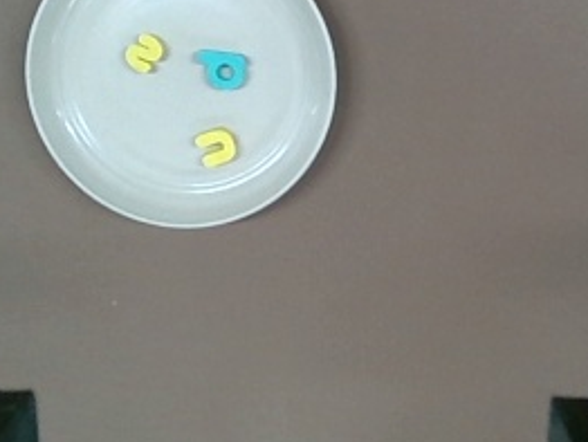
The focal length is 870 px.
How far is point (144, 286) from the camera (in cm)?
61.1
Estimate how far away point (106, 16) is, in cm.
56.4
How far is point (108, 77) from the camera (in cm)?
57.2
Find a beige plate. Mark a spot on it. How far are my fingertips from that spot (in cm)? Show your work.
Where the fingertips would meet: at (300, 416), depth ≈ 16.4 cm
Beige plate: at (84, 117), depth ≈ 57.5 cm
Ahead = object depth − fingertip depth = 57.5 − 16.4 = 41.1 cm
Right of the fingertips ≈ -17.1 cm
Down from the fingertips ≈ -4.8 cm
Distance = √(ahead² + right² + down²) = √(41.1² + (-17.1)² + (-4.8)²) = 44.8 cm
